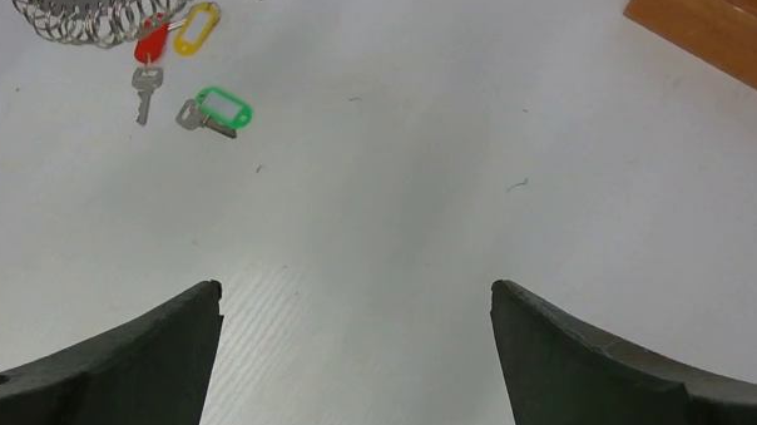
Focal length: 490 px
Operator: How far forward is the yellow tag, measured from the fingertips along where the gripper points? No need to be exact.
Robot: Something like 31 centimetres.
Operator: Compute the distance along the gripper's forward axis from the finger tips to the red-tagged key at (149, 50). No need to be exact.
Robot: About 28 centimetres, forward only.
Operator: how far sideways is the yellow tag from the tool tip
No need to be exact.
Robot: It's 13 centimetres to the left.
